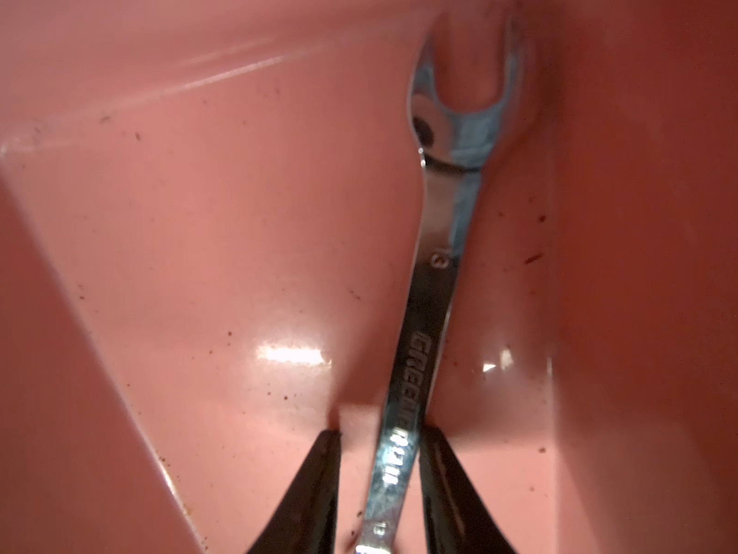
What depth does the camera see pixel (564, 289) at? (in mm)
Estimated at 77 mm.
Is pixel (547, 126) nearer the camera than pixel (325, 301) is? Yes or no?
yes
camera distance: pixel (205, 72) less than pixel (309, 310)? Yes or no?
yes
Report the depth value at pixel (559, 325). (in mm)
81 mm.
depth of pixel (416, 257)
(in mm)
Depth: 78 mm.
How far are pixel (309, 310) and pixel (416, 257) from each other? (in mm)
approx 34 mm
